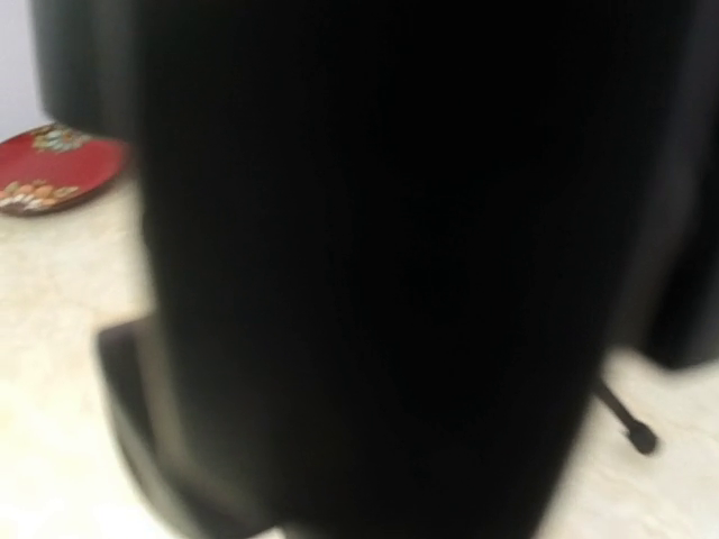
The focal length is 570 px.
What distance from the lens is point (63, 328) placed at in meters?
0.365

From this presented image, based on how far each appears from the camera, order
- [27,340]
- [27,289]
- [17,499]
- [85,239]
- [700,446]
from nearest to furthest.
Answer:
1. [17,499]
2. [700,446]
3. [27,340]
4. [27,289]
5. [85,239]

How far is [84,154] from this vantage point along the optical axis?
52.3cm

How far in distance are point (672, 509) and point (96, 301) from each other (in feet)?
1.290

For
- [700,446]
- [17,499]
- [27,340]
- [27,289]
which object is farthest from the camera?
[27,289]

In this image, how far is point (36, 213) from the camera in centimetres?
46.0

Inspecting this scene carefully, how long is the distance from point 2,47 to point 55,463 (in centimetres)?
43.9

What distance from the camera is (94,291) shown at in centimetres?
39.4

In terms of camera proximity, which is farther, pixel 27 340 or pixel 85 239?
pixel 85 239

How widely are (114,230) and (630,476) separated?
413mm

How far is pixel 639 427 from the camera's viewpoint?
0.311 meters

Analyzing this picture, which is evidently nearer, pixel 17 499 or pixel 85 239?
pixel 17 499

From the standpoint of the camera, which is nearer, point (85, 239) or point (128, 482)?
point (128, 482)

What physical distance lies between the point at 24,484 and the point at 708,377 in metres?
0.437

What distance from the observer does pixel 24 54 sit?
522 mm

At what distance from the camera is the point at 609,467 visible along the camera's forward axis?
1.001ft

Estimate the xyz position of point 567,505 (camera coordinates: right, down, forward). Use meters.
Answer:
(0.116, 0.128, 0.287)

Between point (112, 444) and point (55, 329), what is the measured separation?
0.108 metres

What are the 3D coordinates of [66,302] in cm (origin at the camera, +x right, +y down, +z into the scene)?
(-20.5, 2.3, 38.3)

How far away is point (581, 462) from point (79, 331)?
329 mm

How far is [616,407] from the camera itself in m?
0.330

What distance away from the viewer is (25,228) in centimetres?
44.5

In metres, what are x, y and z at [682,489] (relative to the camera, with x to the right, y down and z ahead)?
(0.191, 0.127, 0.294)
